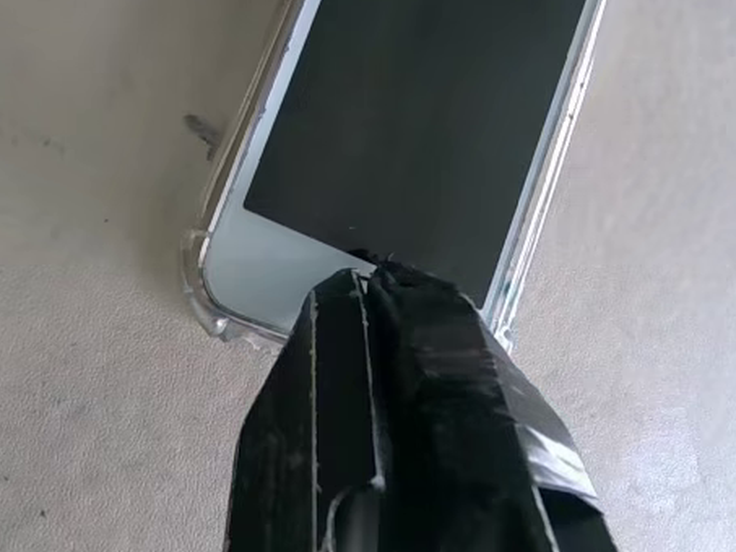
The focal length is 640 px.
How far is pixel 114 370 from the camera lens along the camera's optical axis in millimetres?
96

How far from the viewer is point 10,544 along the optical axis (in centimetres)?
9.2

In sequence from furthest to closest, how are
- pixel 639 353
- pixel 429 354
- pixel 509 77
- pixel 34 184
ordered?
pixel 639 353 > pixel 509 77 > pixel 34 184 > pixel 429 354

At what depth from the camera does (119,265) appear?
95mm

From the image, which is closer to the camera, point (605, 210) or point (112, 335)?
point (112, 335)

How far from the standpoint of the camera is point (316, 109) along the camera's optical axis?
9.8cm

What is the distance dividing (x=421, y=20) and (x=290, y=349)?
6.3 centimetres

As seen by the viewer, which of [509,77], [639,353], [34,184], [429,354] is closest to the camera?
[429,354]

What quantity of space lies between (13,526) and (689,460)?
0.147 metres

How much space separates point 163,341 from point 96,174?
0.028m

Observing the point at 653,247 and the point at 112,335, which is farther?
the point at 653,247

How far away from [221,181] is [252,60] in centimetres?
2.1

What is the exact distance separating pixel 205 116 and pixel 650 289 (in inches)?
4.33

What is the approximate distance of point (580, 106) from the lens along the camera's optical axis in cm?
14.0

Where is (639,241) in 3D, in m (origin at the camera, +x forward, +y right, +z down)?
(0.152, 0.061, -0.008)

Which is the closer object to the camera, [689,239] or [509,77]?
[509,77]

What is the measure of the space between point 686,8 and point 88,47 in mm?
137

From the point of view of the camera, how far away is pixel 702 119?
160 millimetres

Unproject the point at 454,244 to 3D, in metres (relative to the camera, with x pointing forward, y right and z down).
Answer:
(0.112, 0.015, -0.006)

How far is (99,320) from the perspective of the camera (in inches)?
3.72

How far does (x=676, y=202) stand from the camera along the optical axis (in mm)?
157

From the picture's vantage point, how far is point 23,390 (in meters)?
0.091

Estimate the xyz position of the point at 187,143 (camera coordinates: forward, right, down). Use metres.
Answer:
(0.096, -0.028, -0.021)
